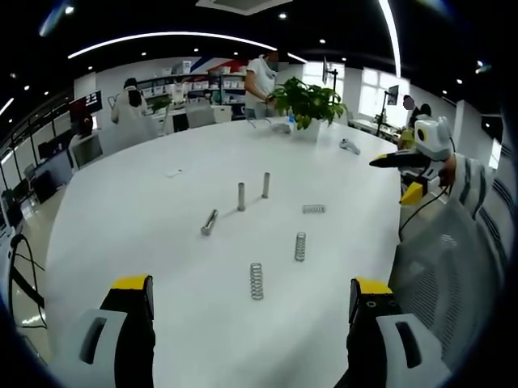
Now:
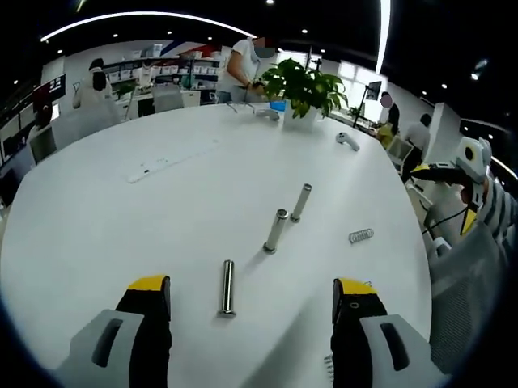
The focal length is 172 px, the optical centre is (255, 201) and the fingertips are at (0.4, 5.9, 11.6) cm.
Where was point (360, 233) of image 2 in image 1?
[314, 207]
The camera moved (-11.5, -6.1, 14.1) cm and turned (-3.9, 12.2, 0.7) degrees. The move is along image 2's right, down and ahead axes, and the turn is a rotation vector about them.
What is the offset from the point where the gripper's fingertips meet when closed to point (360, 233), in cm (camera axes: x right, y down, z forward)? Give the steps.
Match in image 1: (314, 207)
Lens distortion: too large to triangulate
Depth by eye ≈ 22.8 cm
Right of the camera ≈ 16.4 cm
Down from the camera ≈ 5.0 cm
Offset = (right, down, depth) - fingertips = (16.4, 5.0, 22.8) - (0.4, 5.9, 11.6) = (16.0, -0.9, 11.2) cm
Between the fingers? no
